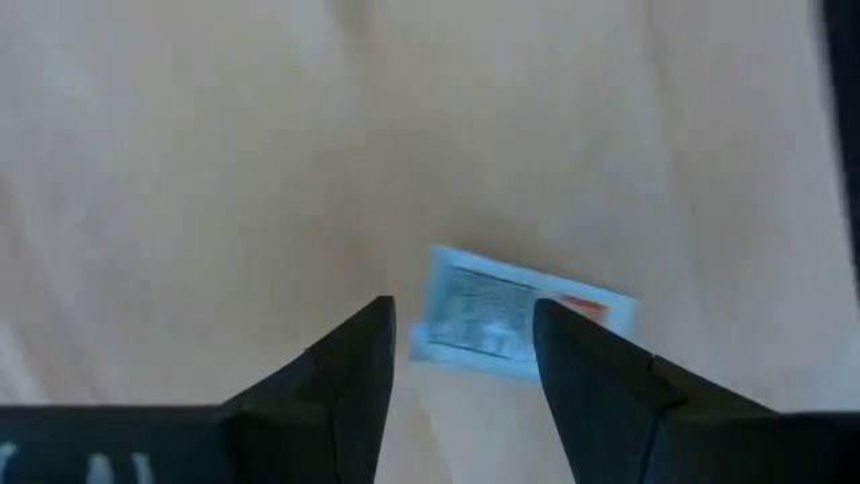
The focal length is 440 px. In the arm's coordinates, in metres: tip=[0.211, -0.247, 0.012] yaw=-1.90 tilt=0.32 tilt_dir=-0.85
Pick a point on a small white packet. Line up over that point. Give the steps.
Small white packet: at (473, 331)
Spot straight below the gripper: (469, 317)
Offset right in the image: about 0.001 m
Offset up in the image: about -0.004 m
Image right, in the arm's axes = (cos(yaw), sin(yaw)) = (cos(-1.90), sin(-1.90)) = (-0.323, -0.946)
Image up, in the arm's axes = (-sin(yaw), cos(yaw)) = (0.946, -0.323)
Move = offset right * image right + offset up * image up = 0.001 * (-0.323, -0.946) + (-0.004) * (0.946, -0.323) = (-0.004, 0.000) m
Target = tip + move = (0.211, -0.247) + (-0.004, 0.000) = (0.207, -0.247) m
Length of the move = sqrt((-0.004)^2 + 0.000^2) = 0.004 m
Lined up already (within 0.02 m)? 0.004 < 0.02, so yes
